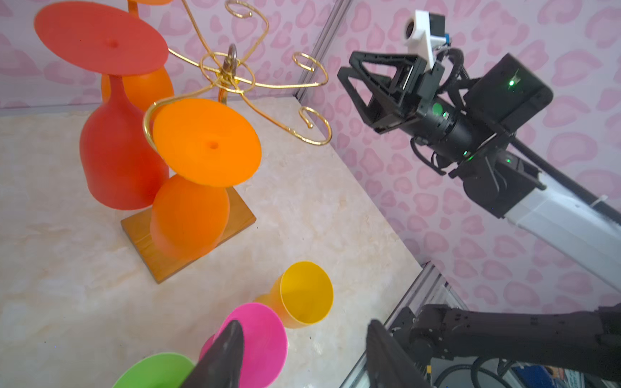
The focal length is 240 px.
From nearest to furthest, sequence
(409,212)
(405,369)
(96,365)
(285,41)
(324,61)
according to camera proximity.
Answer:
(405,369)
(96,365)
(285,41)
(409,212)
(324,61)

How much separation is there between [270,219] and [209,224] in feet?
1.054

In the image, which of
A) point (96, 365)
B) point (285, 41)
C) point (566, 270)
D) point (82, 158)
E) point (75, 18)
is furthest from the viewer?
point (285, 41)

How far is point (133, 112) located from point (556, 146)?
2.504 feet

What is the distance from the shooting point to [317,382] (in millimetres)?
435

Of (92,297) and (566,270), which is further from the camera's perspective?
(566,270)

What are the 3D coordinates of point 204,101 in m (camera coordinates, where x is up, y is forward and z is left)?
(0.069, 0.190, 0.085)

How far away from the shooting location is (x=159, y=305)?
37.9cm

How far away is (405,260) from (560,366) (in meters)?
0.403

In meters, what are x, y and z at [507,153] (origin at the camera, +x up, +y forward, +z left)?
(0.050, 0.325, -0.258)

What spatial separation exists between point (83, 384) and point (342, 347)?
414 millimetres

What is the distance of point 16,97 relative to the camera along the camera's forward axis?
1.421 feet

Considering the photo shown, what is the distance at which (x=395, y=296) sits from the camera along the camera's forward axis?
0.628 m

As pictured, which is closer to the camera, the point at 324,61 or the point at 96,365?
the point at 96,365

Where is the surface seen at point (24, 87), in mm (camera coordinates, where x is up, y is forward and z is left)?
(185, 429, 531)

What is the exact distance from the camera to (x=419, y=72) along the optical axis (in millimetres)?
290

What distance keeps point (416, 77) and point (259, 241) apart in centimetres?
40.4

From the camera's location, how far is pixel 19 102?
17.32 inches

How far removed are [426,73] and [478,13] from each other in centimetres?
43.9

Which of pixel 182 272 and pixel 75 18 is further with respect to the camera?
pixel 182 272

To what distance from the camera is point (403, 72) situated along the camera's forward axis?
11.54 inches

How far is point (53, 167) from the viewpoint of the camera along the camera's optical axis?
406 millimetres

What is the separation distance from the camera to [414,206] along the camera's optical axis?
77.6cm
